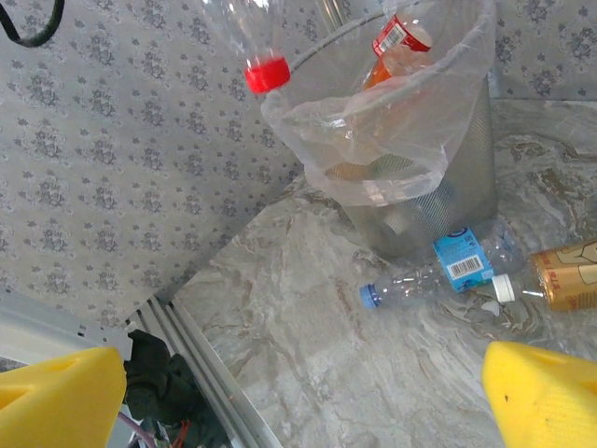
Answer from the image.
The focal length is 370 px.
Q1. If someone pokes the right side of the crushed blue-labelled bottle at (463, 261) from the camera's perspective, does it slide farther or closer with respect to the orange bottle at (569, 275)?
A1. farther

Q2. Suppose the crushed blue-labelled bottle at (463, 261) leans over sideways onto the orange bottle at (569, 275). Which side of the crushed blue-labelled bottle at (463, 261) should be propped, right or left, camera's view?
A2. right

